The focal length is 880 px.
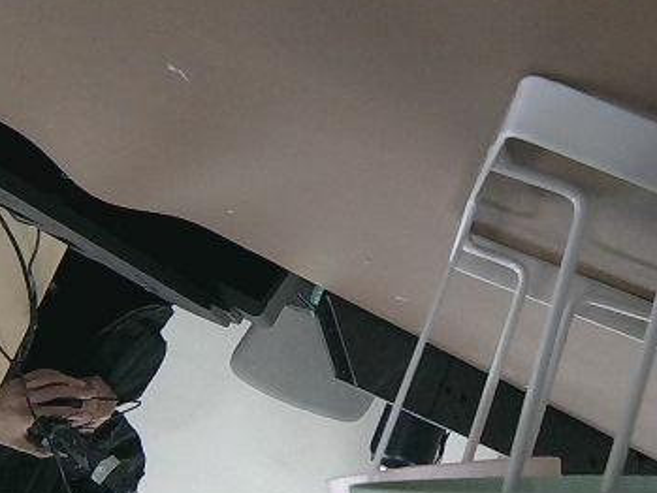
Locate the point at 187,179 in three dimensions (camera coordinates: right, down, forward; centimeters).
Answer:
(-6.4, -3.0, 41.1)

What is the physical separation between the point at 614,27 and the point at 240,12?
0.098 meters

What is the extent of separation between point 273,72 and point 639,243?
11.6cm

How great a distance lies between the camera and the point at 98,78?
0.320 metres

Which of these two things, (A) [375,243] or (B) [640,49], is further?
(A) [375,243]

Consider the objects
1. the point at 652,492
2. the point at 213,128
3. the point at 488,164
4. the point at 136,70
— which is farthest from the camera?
the point at 213,128

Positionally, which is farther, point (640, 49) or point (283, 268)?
point (283, 268)

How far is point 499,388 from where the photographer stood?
61.5 cm

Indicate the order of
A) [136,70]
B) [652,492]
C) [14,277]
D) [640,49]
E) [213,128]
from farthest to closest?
[14,277], [213,128], [136,70], [640,49], [652,492]

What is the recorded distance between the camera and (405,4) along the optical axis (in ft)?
0.603

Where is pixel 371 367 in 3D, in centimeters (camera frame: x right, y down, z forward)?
(2.8, 8.0, 57.0)

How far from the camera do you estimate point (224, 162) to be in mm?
358

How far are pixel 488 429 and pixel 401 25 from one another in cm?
46.8

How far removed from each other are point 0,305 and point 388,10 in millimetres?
927

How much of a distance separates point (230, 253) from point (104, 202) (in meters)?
0.086

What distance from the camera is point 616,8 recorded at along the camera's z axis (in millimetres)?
154

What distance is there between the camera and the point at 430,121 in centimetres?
23.4

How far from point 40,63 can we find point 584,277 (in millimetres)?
210

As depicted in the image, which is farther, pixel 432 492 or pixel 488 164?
pixel 488 164

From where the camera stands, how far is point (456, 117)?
0.225m

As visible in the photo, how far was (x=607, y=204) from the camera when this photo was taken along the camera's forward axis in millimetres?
234

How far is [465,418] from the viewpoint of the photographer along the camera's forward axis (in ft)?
1.968

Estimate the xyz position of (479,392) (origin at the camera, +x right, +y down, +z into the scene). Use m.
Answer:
(0.106, 0.103, 0.605)
